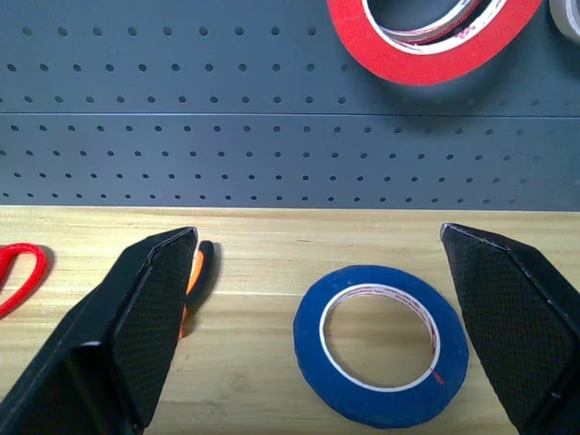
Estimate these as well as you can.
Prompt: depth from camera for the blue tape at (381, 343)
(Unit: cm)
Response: Around 23.2 cm

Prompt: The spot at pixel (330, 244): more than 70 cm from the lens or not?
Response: No

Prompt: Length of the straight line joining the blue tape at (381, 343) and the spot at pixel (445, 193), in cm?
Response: Around 16.6 cm

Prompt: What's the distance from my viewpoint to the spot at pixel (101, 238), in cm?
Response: Around 30.9 cm

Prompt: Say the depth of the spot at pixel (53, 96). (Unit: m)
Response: Around 0.275 m

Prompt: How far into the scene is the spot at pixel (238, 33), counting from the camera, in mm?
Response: Around 244 mm

